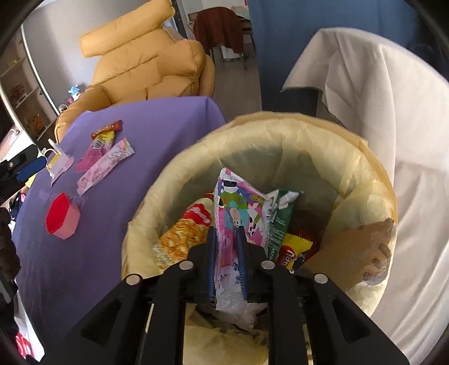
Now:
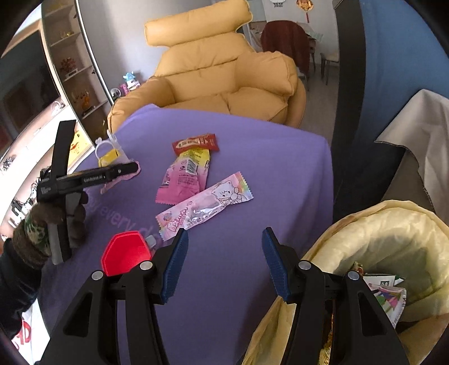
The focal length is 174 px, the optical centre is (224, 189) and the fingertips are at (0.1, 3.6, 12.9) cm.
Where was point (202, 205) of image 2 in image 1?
[101, 165]
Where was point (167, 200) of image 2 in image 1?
[82, 169]
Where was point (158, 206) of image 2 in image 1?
[77, 175]
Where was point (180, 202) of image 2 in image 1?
[89, 168]
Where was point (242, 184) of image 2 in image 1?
[126, 145]
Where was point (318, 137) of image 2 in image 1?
[198, 98]
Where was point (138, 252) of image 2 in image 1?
[66, 209]
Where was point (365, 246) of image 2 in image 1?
[217, 161]
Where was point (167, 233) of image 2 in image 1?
[82, 189]
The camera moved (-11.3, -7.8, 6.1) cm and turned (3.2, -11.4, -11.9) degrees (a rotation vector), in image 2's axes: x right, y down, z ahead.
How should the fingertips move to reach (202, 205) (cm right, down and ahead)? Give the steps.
Match in image 1: (101, 165)
Lens distortion: too large to triangulate
Estimated depth: about 19.9 cm
Right of the camera = (x - centre x) * depth / focal length = (202 - 224) * 19.9 / 174 = -2.5 cm
Down from the camera = (y - centre y) * depth / focal length = (205 - 189) * 19.9 / 174 = 1.8 cm
From the fingertips = (right, down, depth) - fingertips = (-2.5, 1.8, 19.9) - (0.1, 3.6, 12.9) = (-2.6, -1.8, 7.0) cm
Would the fingertips close on that exact spot? no
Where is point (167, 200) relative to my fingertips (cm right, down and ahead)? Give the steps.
Match in image 1: (82, 169)
Lens distortion: too large to triangulate
Estimated depth: about 20.4 cm
Right of the camera: about -6.9 cm
Down from the camera: about 1.4 cm
From the fingertips = (right, down, depth) - fingertips = (-6.9, 1.4, 20.4) - (0.1, 3.6, 12.9) = (-7.0, -2.2, 7.5) cm
Would the fingertips close on that exact spot? no
